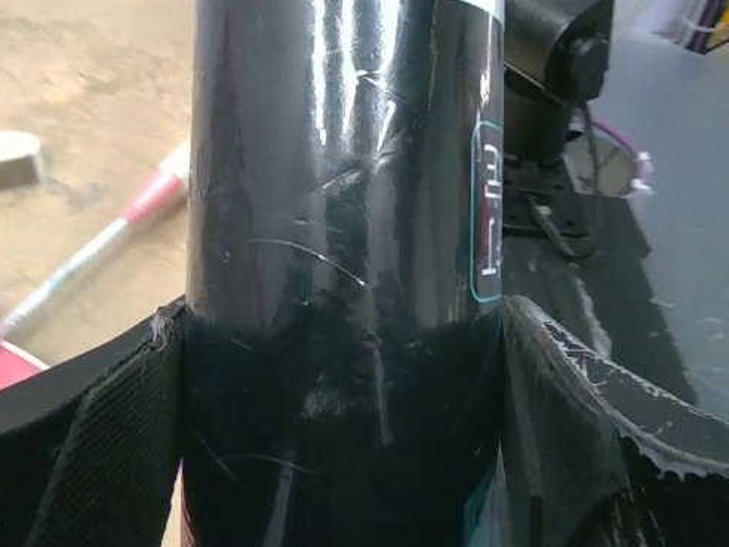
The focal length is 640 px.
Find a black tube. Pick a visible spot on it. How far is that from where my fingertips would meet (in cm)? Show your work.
Where the fingertips would meet: pixel (361, 312), depth: about 14.8 cm
Black tube: pixel (344, 331), depth: about 10.3 cm
Forward = object depth - fingertip depth = 10.3 - 14.8 = -4.5 cm
Right of the fingertips: about 0.0 cm
Down from the fingertips: about -0.5 cm
Straight-line distance = sqrt(forward^2 + right^2 + down^2) = sqrt((-4.5)^2 + 0.0^2 + (-0.5)^2) = 4.5 cm
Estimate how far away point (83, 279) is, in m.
0.363
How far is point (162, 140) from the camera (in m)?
0.474
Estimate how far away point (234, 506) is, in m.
0.107
